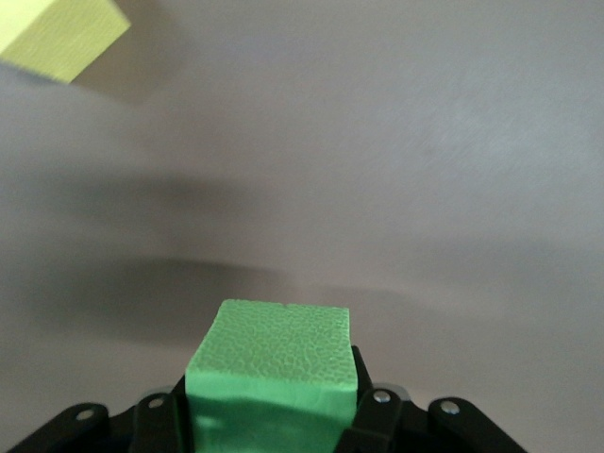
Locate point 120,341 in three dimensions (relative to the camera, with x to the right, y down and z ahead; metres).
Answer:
(-0.147, 0.090, 0.289)

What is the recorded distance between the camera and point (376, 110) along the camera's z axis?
257mm

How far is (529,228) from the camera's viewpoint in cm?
27.0

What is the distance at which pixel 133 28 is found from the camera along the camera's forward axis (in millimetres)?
250

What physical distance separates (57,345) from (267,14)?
0.983 feet

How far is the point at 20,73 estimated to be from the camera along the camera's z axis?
255mm

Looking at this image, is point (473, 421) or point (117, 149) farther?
point (117, 149)

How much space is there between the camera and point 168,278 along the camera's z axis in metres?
0.28

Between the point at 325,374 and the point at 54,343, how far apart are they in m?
0.27

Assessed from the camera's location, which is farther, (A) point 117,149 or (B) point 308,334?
(A) point 117,149

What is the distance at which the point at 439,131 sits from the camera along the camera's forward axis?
25.9cm

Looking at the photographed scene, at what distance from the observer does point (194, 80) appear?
0.836 feet

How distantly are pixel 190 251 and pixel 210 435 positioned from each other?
172mm

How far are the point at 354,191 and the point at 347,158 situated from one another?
0.02 meters

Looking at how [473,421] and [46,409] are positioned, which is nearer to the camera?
[473,421]

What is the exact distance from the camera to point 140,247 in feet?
0.91

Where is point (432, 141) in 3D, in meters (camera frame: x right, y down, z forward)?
(0.092, -0.062, 0.260)

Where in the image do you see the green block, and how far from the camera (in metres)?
(271, 377), 0.119 metres
